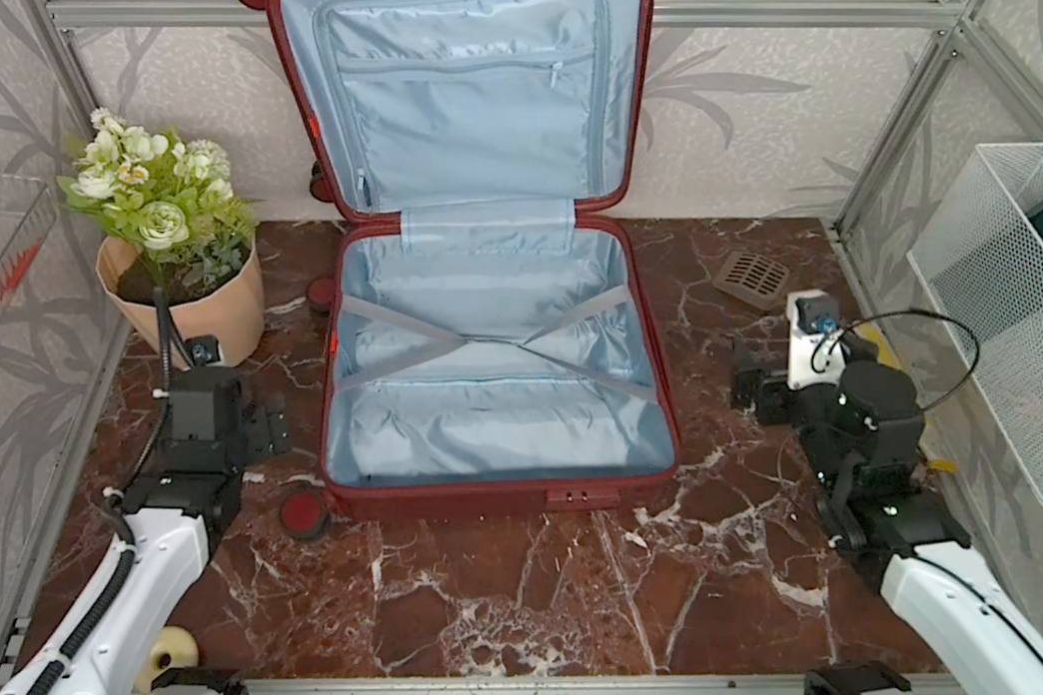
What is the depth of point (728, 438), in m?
0.984
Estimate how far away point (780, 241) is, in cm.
121.6
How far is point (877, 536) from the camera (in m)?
0.571
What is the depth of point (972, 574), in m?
0.534
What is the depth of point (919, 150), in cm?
109.4
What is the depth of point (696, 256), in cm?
119.6
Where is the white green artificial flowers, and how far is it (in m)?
(203, 224), 0.980 m
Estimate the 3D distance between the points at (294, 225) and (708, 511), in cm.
77.5
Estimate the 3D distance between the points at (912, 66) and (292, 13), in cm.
85.8
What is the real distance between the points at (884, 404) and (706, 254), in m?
0.635
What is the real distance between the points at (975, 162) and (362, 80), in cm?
69.6
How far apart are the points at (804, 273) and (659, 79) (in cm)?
39.3
